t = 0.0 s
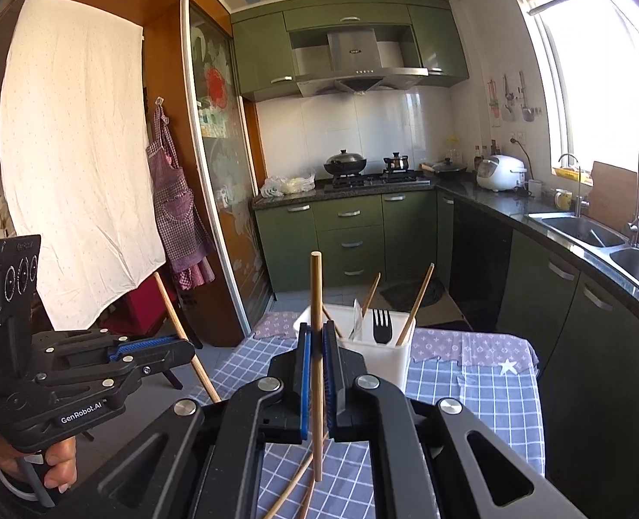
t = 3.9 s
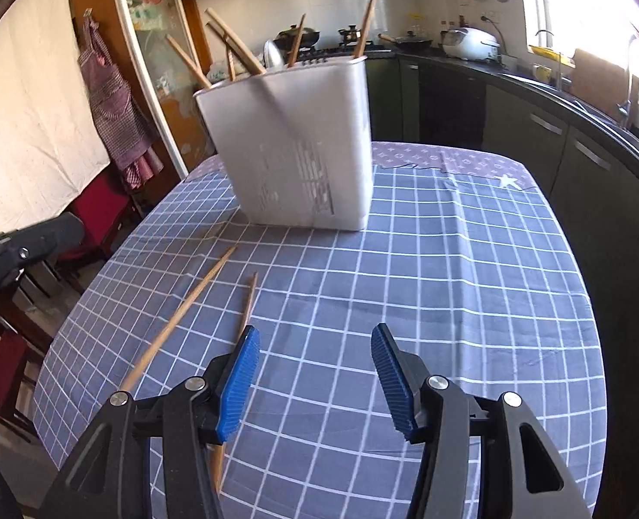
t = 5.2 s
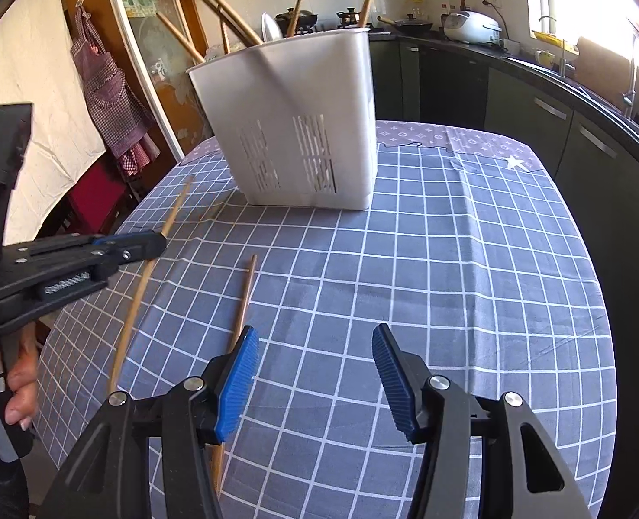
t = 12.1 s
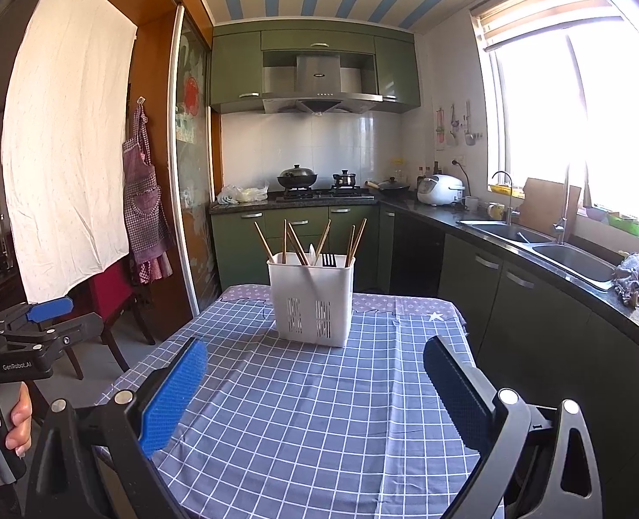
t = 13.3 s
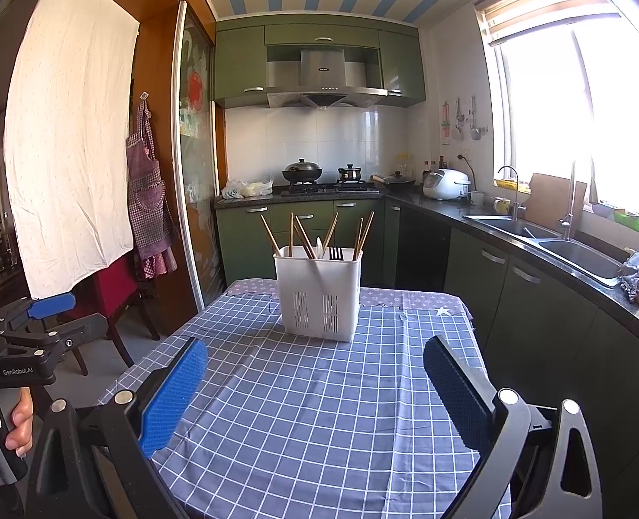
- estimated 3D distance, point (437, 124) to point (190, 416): 2.4 m
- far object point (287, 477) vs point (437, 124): point (437, 124)
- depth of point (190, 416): 0.3 m
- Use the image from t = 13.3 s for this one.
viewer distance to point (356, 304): 0.4 m
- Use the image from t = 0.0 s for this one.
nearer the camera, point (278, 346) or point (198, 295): point (278, 346)
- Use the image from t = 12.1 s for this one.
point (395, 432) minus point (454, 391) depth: 0.2 m
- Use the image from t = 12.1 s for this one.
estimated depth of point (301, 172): 2.0 m
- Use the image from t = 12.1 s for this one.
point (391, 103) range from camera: 1.9 m
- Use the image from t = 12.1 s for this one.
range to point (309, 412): 0.3 m
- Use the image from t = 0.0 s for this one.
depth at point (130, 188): 1.0 m
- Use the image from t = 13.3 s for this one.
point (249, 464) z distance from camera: 0.2 m
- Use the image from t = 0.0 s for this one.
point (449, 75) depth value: 1.5 m
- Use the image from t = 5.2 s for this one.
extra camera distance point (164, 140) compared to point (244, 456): 0.9 m
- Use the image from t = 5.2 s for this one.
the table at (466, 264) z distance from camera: 0.2 m
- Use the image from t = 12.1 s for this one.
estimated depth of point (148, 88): 1.0 m
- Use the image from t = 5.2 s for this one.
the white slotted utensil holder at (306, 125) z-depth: 0.2 m
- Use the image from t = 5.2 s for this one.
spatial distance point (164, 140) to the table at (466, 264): 1.3 m
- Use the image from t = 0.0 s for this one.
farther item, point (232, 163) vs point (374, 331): point (232, 163)
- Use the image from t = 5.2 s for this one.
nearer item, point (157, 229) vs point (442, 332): point (442, 332)
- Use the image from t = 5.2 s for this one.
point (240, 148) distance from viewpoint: 0.2 m
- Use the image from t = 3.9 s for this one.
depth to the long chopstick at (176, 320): 0.2 m
